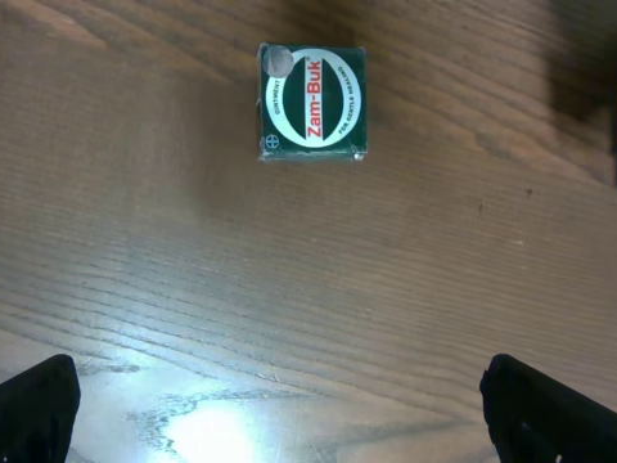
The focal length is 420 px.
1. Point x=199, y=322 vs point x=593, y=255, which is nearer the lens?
point x=199, y=322
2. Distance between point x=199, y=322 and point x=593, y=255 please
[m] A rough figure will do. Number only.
0.28
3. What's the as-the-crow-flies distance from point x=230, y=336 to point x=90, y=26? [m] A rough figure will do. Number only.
0.20
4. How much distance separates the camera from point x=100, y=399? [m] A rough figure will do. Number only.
0.24
